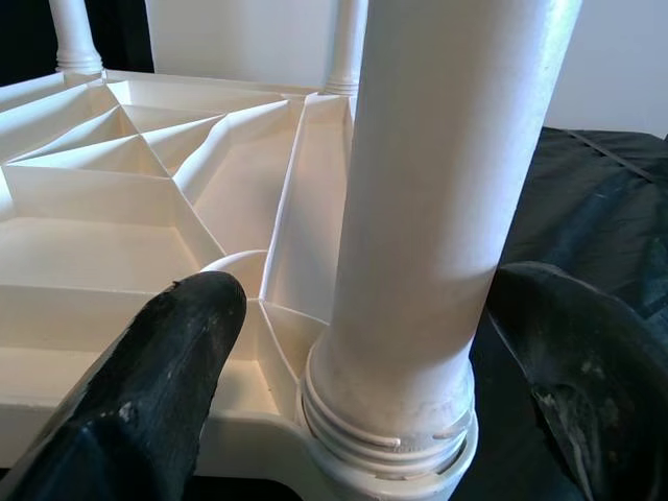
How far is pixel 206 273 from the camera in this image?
0.09 meters

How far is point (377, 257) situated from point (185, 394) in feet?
0.14

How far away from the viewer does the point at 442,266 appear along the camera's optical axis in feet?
0.27

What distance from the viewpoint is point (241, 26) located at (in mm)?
532

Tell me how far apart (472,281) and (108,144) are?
0.761 feet

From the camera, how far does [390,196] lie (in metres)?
0.08

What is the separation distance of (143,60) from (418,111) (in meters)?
0.57

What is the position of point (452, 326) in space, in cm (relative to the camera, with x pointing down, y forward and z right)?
(1.7, 8.9, 2.5)

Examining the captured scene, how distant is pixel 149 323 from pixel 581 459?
7.3 centimetres

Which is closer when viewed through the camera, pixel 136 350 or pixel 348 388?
pixel 136 350

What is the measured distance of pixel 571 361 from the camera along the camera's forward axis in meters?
0.07

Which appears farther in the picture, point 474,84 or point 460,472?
point 460,472

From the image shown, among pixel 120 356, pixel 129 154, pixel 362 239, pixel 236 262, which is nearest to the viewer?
pixel 120 356

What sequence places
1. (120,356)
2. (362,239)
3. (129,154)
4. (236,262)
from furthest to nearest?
1. (129,154)
2. (236,262)
3. (362,239)
4. (120,356)

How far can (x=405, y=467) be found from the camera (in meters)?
0.10

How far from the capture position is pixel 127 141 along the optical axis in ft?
0.82

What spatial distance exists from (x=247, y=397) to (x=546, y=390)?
0.08 metres

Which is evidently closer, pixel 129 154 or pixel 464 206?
pixel 464 206

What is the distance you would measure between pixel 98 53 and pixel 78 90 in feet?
0.40

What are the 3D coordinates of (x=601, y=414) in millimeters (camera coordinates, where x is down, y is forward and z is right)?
(26, 64, 41)

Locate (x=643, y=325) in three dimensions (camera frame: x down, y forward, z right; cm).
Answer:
(1.2, 6.5, 4.8)

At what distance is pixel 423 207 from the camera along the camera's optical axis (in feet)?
0.26

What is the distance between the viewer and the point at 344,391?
0.10 meters
